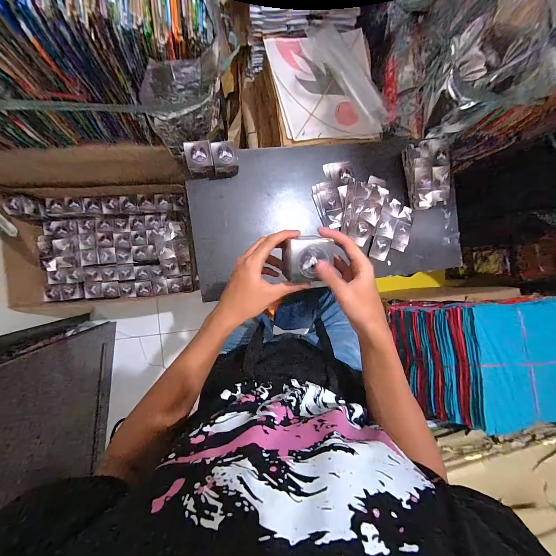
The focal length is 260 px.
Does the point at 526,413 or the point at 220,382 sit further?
the point at 526,413

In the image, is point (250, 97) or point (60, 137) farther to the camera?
point (250, 97)

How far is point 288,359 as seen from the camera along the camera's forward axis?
0.47m

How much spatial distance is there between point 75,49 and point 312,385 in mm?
609

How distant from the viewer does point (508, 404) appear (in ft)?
2.54

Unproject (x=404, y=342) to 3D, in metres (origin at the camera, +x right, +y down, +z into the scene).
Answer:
(0.507, 0.259, 1.055)

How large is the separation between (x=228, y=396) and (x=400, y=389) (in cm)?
23.8

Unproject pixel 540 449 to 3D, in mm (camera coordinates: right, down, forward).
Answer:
(780, 511, 784)

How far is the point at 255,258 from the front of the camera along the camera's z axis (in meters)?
0.37

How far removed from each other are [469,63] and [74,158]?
1.08 meters

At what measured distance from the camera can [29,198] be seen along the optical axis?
0.86m

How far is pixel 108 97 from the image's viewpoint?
50.8 centimetres

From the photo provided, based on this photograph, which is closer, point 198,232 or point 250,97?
point 198,232

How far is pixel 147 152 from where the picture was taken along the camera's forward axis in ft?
2.74

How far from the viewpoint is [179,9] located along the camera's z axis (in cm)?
39.4

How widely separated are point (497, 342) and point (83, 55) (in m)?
1.15

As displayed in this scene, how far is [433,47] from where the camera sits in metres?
0.74

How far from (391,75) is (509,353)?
0.96 metres

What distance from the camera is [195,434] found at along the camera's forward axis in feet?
0.86

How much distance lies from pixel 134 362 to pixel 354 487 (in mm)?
1445

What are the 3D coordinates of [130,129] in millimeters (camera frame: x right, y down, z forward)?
(-340, -342, 607)

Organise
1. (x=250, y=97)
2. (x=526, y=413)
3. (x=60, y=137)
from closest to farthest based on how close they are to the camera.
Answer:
(x=60, y=137) < (x=526, y=413) < (x=250, y=97)

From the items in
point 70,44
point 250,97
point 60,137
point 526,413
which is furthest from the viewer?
point 250,97
